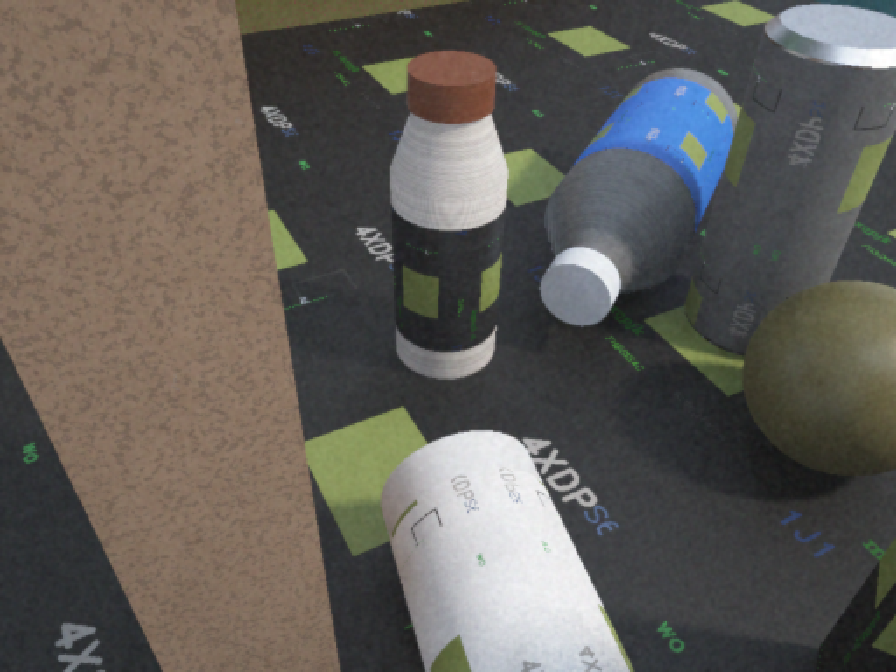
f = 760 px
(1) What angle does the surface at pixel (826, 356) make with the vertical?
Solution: 41°.
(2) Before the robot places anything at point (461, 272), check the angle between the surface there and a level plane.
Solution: 90°.
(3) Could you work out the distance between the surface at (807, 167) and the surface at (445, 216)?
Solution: 129 mm.
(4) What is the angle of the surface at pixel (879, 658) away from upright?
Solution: 0°.
